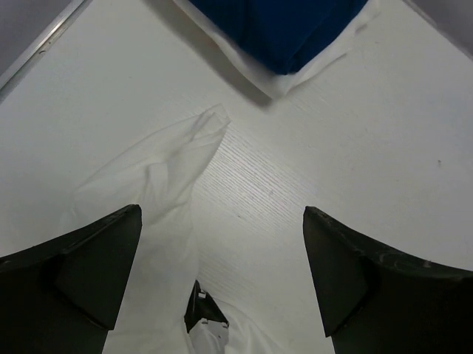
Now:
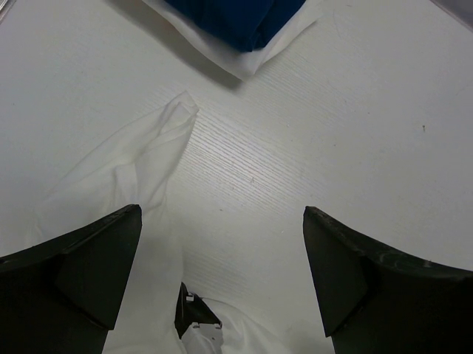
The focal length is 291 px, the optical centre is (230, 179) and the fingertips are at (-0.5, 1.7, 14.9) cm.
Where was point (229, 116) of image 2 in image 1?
[257, 131]
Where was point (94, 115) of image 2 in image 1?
[137, 116]
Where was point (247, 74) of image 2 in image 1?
[279, 95]
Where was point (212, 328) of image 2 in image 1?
[219, 326]
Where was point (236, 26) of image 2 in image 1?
[275, 51]
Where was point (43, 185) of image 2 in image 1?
[83, 173]
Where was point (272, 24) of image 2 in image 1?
[307, 52]
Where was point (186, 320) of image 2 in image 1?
[196, 315]
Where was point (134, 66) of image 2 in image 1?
[177, 76]
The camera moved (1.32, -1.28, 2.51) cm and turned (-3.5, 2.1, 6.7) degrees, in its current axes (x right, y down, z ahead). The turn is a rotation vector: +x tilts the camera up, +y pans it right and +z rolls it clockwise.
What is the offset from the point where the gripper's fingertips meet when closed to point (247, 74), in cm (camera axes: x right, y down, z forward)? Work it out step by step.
In image 1: (279, 95)
Lens distortion: small, but the parallax is too slight for a reliable depth
Depth by eye ≈ 31.0 cm
Right of the camera = (x − centre x) × depth / focal length = (247 − 230) × 31.0 / 291 = 1.8 cm
Down from the camera = (y − centre y) × depth / focal length = (74 − 179) × 31.0 / 291 = -11.2 cm
From the fingertips = (right, down, depth) − fingertips = (1.8, -11.2, 31.0) − (-0.5, 1.7, 14.9) = (2.3, -12.9, 16.1) cm
Would the fingertips close on that exact spot? no
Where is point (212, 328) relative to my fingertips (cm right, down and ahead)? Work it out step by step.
In image 1: (219, 326)
Lens distortion: small
Corrected for the turn = (219, 326) rotated by (3.5, -2.1, -6.7) degrees = (225, 305)
Shift in y = 305 − 328 = -23 px
Pixels from centre = 305 − 179 = 126 px
Depth = (focal length × move down − pixels from centre × move ahead) / shift = (291 × (-1.28) − 126 × 2.51) / (-23) = (-372.48 − 316.26) / (-23) = -688.74 / (-23) = 29.9 cm
Right of the camera ≈ -1.9 cm
Down from the camera ≈ 15.5 cm
From the fingertips = (right, down, depth) − fingertips = (-1.9, 15.5, 29.9) − (-0.5, 1.7, 14.9) = (-1.4, 13.8, 15.0) cm
Would the fingertips close on that exact spot? no
